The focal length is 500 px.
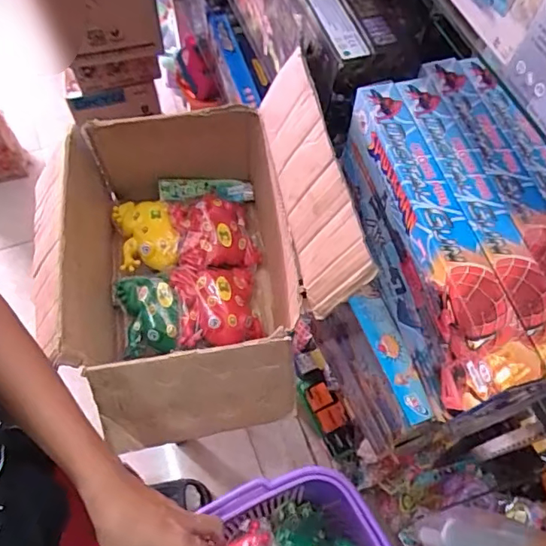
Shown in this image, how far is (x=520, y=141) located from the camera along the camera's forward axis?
0.62 meters

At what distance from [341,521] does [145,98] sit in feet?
4.61

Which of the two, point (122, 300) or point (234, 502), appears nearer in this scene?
point (234, 502)

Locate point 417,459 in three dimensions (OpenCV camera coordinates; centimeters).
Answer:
(34.4, 44.4, 119.8)

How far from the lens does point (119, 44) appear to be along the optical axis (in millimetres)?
1285

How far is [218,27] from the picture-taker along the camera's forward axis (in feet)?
3.98

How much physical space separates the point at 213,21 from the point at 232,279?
711 millimetres

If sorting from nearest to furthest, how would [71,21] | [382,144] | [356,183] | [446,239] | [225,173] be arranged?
[446,239] < [382,144] < [356,183] < [225,173] < [71,21]

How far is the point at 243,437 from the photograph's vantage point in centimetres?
141.9

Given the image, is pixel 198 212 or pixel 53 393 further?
pixel 198 212

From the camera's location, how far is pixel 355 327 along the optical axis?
77.4cm

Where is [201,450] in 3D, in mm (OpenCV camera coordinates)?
(-204, 502, 1430)

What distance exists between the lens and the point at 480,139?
2.035 feet

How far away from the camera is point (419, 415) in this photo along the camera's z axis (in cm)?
67.6

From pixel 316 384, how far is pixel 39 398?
0.93 m

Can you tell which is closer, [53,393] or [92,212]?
[53,393]

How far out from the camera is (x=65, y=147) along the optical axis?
77.6 cm

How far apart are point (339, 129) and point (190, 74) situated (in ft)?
3.24

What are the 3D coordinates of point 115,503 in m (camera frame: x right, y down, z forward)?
(-0.149, 0.218, 0.476)

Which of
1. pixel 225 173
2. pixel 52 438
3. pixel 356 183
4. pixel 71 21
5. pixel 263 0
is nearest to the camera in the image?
pixel 52 438

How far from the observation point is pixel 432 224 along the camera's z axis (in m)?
0.56

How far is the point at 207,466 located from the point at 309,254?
37.29 inches

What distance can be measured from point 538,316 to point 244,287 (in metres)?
0.51
